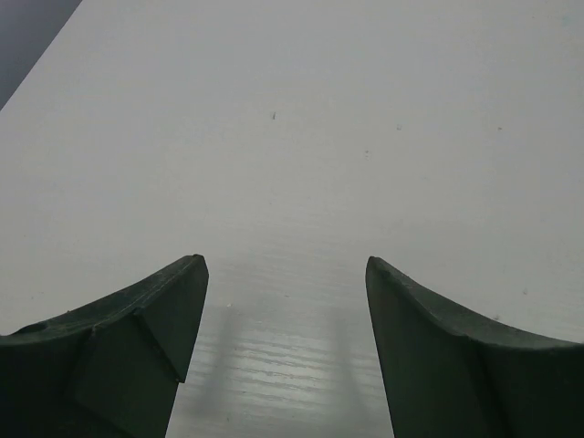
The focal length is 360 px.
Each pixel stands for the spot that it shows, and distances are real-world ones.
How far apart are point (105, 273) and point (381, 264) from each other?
0.16 meters

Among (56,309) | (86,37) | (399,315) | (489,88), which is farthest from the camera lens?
(86,37)

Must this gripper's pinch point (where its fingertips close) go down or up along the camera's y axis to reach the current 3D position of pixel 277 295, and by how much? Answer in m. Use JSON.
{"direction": "down", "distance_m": 0.025}

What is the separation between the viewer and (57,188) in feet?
0.77

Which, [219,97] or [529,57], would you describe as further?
[529,57]

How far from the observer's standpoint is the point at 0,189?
233mm

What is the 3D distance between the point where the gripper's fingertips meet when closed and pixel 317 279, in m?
0.06

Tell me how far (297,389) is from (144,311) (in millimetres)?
114

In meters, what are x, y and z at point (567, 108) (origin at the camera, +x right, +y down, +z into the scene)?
(0.214, -0.090, 0.279)

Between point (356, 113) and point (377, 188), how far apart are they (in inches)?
2.73

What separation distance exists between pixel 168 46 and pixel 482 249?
29.4 cm

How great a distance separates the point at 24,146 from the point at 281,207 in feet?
0.62

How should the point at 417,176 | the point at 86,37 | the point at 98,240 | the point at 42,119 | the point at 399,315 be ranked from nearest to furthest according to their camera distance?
1. the point at 399,315
2. the point at 98,240
3. the point at 417,176
4. the point at 42,119
5. the point at 86,37

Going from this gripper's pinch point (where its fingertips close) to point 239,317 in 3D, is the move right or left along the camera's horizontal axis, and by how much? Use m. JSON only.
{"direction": "left", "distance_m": 0.026}

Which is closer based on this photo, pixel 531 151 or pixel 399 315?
pixel 399 315

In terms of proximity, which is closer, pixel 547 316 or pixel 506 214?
pixel 547 316

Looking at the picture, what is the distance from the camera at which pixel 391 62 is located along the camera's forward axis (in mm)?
301

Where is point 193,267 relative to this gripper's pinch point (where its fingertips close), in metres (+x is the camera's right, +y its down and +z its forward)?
(-0.033, 0.001, -0.018)

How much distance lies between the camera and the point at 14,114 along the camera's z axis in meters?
0.27

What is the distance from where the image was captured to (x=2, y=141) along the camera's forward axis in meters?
0.25

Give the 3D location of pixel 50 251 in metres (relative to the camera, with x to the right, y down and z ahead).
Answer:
(-0.147, 0.017, 0.212)

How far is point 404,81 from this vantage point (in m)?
0.29

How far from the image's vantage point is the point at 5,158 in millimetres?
245

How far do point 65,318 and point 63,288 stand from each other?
144 millimetres

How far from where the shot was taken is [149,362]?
0.09m

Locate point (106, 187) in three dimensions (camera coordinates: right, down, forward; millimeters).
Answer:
(-126, -23, 235)

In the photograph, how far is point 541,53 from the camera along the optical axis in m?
0.31
